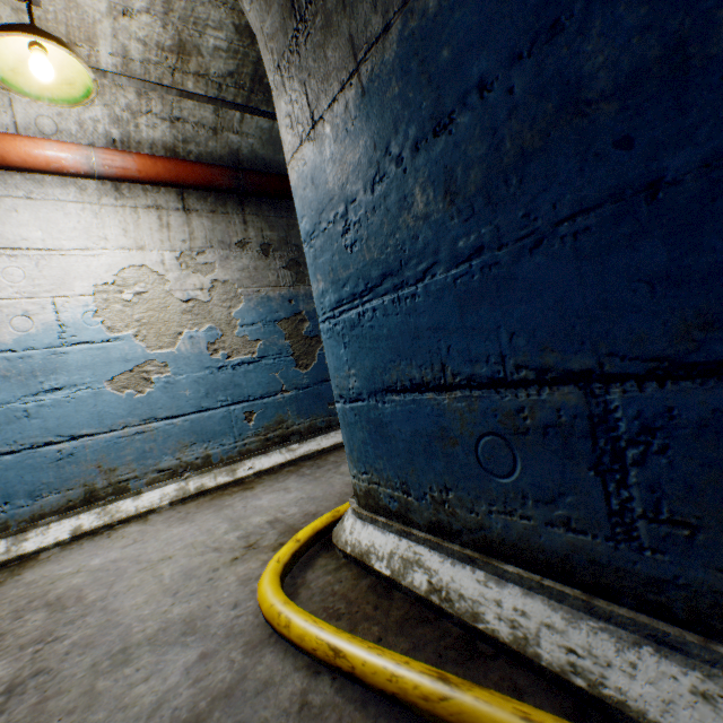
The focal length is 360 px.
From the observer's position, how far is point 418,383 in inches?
42.3

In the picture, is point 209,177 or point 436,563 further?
point 209,177

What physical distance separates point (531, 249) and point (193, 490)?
2823 mm

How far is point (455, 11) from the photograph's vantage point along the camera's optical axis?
31.2 inches

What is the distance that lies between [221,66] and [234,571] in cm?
326

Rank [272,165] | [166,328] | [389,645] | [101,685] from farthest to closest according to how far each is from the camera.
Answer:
[272,165] → [166,328] → [101,685] → [389,645]

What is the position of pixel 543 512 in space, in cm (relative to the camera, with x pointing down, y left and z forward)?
(34, -41, 82)

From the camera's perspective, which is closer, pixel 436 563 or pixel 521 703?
pixel 521 703

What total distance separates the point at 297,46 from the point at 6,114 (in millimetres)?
2290

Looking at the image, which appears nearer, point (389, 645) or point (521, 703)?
point (521, 703)

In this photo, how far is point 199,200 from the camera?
3.05 metres

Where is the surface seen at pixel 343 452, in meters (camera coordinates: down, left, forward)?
(0.80, 0.15, 3.18)

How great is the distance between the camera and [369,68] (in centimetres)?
102

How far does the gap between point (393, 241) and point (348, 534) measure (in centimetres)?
112

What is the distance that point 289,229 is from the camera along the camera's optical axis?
3535 millimetres

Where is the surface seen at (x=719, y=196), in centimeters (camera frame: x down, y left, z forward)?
(-24, -51, 52)

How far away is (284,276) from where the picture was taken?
11.3ft

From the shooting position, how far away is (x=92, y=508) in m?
2.42

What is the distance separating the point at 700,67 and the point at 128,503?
127 inches

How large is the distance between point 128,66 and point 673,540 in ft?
11.8

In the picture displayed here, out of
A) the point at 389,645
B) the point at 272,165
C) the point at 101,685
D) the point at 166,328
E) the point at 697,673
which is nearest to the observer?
the point at 697,673

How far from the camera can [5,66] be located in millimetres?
1914

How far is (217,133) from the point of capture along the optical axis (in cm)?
297
